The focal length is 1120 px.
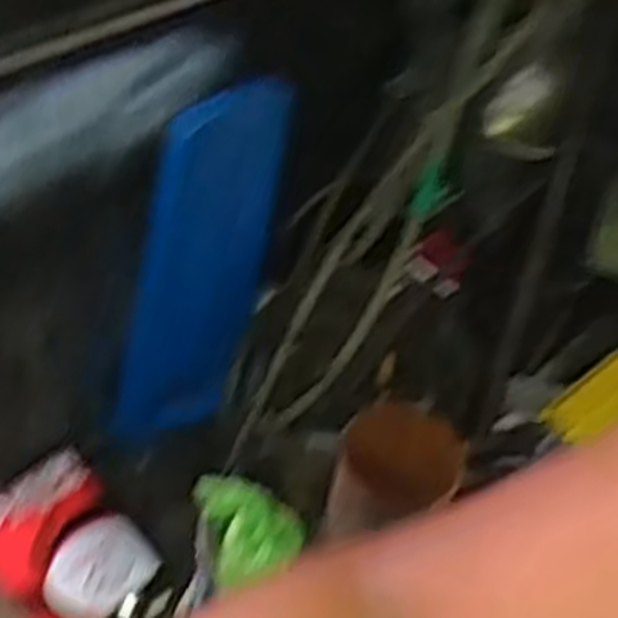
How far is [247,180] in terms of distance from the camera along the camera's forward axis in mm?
1483

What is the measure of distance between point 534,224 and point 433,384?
316mm

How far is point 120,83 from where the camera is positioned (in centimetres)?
122.7

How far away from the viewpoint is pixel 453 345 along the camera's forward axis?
5.416 ft

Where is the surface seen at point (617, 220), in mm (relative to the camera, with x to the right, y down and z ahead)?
(372, -108, 1374)

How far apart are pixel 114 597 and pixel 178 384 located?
13.16 inches

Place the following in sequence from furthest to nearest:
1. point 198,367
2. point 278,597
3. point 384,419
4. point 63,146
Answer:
point 198,367 → point 63,146 → point 384,419 → point 278,597

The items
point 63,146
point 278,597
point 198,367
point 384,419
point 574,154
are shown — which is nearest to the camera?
point 278,597

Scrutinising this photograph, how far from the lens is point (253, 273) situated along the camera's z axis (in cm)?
160.2

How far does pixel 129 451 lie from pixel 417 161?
2.074ft

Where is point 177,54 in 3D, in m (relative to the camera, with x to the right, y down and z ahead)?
(-0.146, -0.282, 1.223)

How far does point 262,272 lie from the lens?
5.251 ft

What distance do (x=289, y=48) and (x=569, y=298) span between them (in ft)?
1.759

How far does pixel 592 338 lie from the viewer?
1.666 metres

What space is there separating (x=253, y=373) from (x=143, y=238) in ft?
1.029

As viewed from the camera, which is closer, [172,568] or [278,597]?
[278,597]

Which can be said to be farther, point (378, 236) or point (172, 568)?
point (172, 568)

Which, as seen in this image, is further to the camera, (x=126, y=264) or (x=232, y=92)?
(x=126, y=264)

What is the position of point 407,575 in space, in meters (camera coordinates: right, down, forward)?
(0.031, 0.085, 0.364)

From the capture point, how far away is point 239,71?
1311 millimetres

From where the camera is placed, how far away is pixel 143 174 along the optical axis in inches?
54.76

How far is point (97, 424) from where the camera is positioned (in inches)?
64.49

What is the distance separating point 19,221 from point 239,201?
31.5 cm
